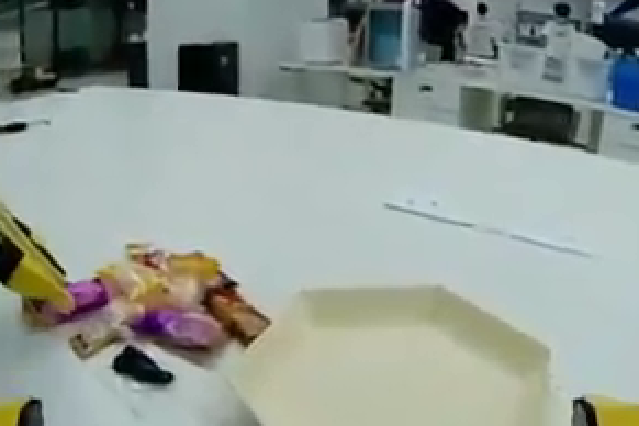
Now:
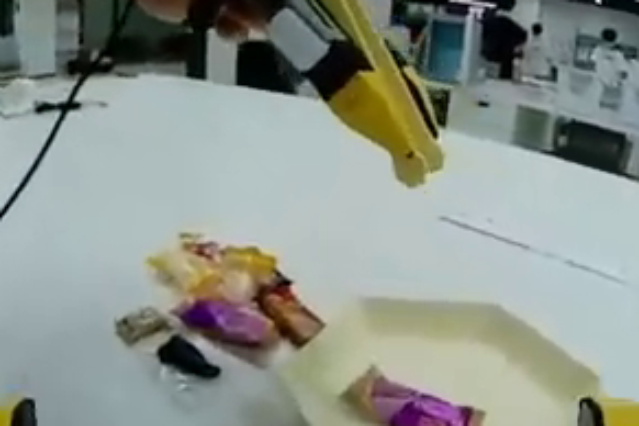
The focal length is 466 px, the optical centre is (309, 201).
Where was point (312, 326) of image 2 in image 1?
[259, 324]
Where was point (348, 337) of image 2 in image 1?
[294, 331]
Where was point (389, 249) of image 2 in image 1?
[333, 240]
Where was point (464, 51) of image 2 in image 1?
[403, 37]
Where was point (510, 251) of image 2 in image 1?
[455, 231]
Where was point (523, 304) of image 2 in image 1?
[470, 282]
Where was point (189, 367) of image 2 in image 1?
[143, 376]
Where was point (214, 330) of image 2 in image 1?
[164, 337]
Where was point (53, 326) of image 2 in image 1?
[12, 347]
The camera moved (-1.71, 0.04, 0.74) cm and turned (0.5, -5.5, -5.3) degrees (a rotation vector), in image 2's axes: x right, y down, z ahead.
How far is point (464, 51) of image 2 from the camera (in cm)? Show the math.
Same point in image 1: (403, 37)
Lens distortion: too large to triangulate
Depth by eye ≈ 235.0 cm
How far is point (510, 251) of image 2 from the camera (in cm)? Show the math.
Same point in image 1: (455, 231)
Lens distortion: too large to triangulate
Depth by eye ≈ 52.8 cm
